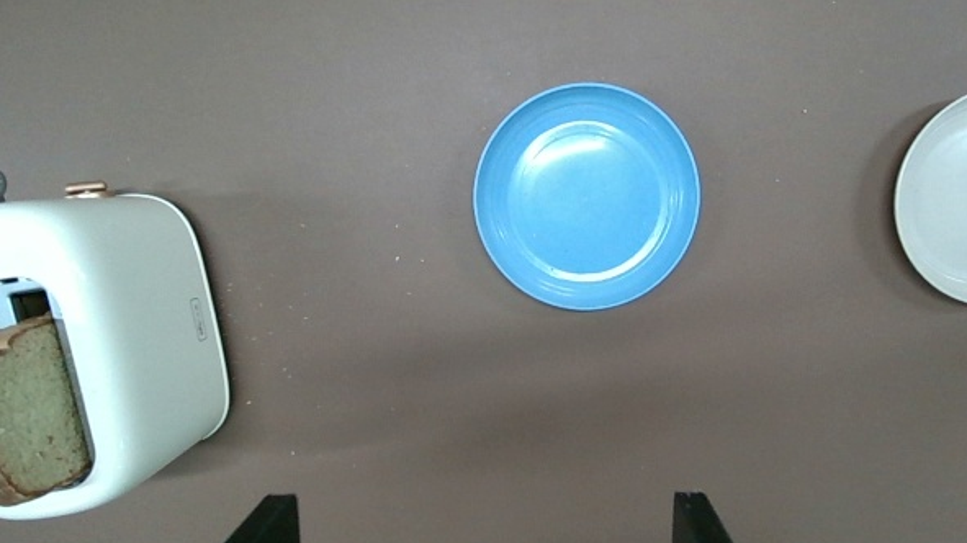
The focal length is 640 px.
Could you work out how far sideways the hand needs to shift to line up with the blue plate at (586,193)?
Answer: 6.1 centimetres right
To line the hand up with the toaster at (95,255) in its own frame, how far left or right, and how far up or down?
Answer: 29.1 centimetres left / 4.6 centimetres up
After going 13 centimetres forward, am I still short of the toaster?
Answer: yes
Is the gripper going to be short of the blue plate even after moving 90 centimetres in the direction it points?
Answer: no
